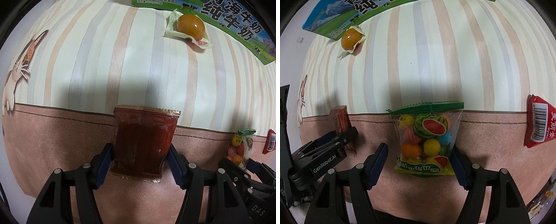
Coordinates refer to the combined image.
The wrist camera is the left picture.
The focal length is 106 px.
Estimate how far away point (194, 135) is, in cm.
11.5
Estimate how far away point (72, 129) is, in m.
0.11
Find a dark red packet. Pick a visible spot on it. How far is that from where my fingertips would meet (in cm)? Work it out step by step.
Where the fingertips would meet: pixel (138, 144), depth: about 13.1 cm
Dark red packet: pixel (144, 142), depth: about 8.8 cm
Ahead = object depth - fingertip depth = 8.8 - 13.1 = -4.3 cm
Right of the fingertips: about 0.5 cm
Down from the fingertips: about -1.3 cm
Straight-line distance = sqrt(ahead^2 + right^2 + down^2) = sqrt((-4.3)^2 + 0.5^2 + (-1.3)^2) = 4.5 cm
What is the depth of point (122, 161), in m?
0.09
